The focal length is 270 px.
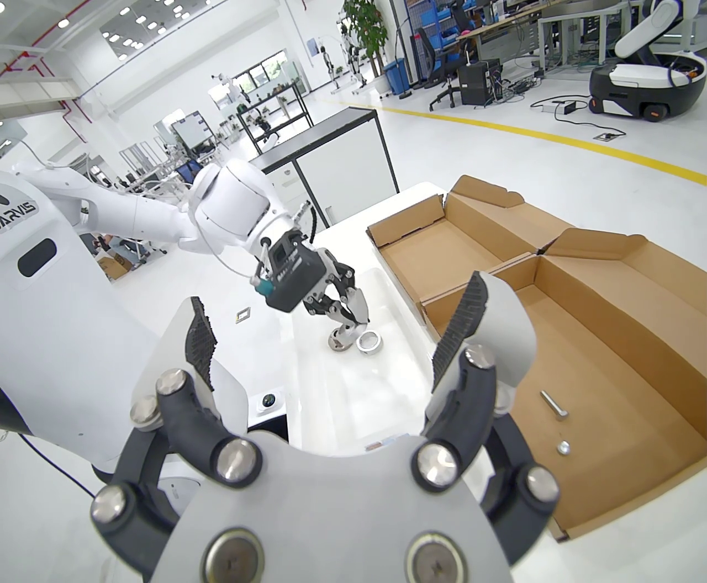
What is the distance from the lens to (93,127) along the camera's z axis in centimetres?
514.1

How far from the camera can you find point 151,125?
530.0 cm

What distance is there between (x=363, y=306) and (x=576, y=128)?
9.031ft

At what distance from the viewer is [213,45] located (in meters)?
4.805

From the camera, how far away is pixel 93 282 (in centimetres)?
38.1

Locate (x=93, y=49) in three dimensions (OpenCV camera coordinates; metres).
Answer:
(-4.615, -4.389, 4.545)

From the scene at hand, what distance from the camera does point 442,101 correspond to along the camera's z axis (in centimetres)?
366.6

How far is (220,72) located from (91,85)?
251.7 centimetres

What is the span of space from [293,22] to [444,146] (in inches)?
176.65

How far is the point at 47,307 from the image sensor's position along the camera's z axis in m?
0.306

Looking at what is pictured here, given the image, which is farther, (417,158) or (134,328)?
(417,158)

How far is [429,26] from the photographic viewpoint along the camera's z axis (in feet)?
12.453

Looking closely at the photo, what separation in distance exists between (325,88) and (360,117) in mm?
5562

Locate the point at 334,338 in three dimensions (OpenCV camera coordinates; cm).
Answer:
(-1.3, 11.3, 53.7)

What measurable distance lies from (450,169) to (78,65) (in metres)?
7.135

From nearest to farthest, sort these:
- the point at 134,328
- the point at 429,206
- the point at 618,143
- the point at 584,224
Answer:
the point at 134,328 < the point at 429,206 < the point at 584,224 < the point at 618,143

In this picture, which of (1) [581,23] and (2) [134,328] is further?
(1) [581,23]

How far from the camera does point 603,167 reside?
5.072 ft

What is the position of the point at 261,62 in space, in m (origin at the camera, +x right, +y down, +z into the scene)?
(-1.521, -4.283, 5.029)

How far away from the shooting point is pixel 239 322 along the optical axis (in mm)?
1913

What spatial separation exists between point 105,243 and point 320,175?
3.969m

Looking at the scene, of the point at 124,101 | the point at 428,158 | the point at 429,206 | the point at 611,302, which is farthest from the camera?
the point at 124,101
